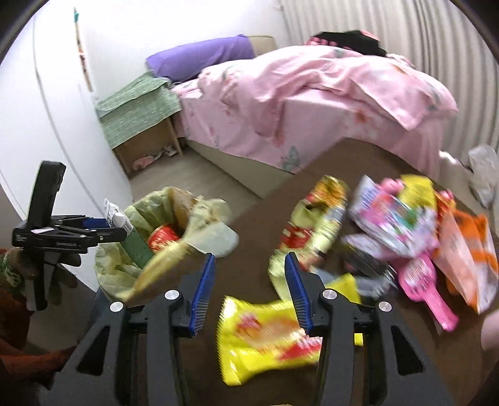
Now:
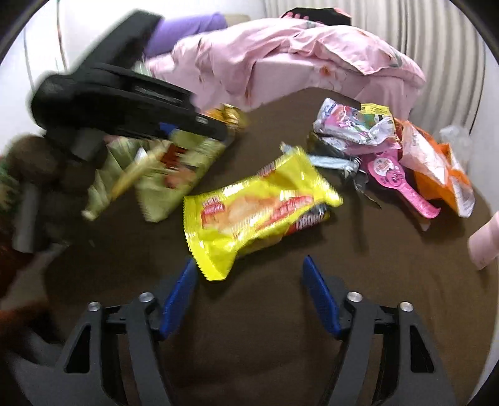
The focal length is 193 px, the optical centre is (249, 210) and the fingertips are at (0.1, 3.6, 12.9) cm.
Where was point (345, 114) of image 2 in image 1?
[385, 206]
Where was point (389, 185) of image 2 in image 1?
[417, 296]
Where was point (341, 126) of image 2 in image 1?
[380, 226]
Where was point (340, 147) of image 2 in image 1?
[374, 251]
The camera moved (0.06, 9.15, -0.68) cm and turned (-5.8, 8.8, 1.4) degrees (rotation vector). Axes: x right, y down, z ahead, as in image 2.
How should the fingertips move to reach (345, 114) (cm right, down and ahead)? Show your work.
Match in image 1: (385, 206)
Lens distortion: too large to triangulate
Depth ≈ 19.3 cm
Right of the camera ≈ 11.7 cm
Down from the camera ≈ -11.6 cm
From the fingertips = (right, down, depth) - fingertips = (11.7, -11.6, 19.3) - (0.1, 3.6, 12.9) = (11.6, -15.2, 6.4) cm
Between the fingers? no
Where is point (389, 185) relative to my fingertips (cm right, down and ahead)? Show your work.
Match in image 1: (417, 296)
Lens distortion: too large to triangulate
Depth ≈ 15.9 cm
Right of the camera ≈ 14.4 cm
Down from the camera ≈ -2.5 cm
From the fingertips = (right, down, depth) - fingertips = (14.4, -2.5, 15.9) - (0.1, 3.6, 12.9) = (14.3, -6.1, 3.0) cm
Between the fingers? no
